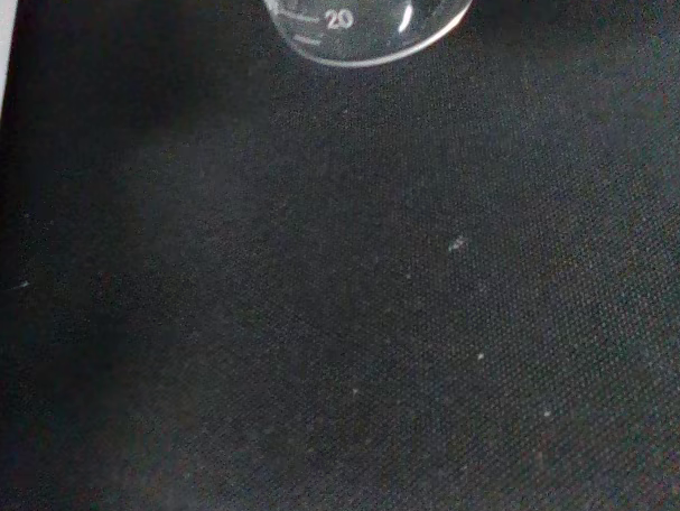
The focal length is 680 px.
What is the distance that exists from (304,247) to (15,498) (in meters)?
0.065

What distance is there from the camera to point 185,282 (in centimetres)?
13.2

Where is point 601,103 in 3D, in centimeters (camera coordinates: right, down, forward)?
(5.1, -3.0, 13.4)

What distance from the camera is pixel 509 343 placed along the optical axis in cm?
10.9

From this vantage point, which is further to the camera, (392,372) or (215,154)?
(215,154)

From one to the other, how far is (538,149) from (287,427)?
0.070 m

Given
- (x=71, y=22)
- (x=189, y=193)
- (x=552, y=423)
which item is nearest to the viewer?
(x=552, y=423)

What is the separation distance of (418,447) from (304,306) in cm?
3.4

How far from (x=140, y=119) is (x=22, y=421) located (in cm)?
7.5

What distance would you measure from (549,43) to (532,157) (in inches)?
1.28

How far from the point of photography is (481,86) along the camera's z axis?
14.5cm

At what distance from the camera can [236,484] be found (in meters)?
0.106

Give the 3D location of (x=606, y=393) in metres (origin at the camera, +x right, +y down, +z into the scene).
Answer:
(0.039, 0.020, 0.101)

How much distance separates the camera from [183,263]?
13.5cm

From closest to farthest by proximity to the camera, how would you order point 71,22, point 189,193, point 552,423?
point 552,423 < point 189,193 < point 71,22

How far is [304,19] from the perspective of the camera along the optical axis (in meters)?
0.168

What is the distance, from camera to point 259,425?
0.364ft

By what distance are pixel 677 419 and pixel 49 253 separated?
0.121 m

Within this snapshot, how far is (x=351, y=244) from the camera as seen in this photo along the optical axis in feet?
0.421

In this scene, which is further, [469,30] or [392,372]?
[469,30]

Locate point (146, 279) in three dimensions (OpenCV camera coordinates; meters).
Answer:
(-0.038, 0.005, 0.135)

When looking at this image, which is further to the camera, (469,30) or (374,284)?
(469,30)

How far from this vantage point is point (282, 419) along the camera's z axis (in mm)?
111
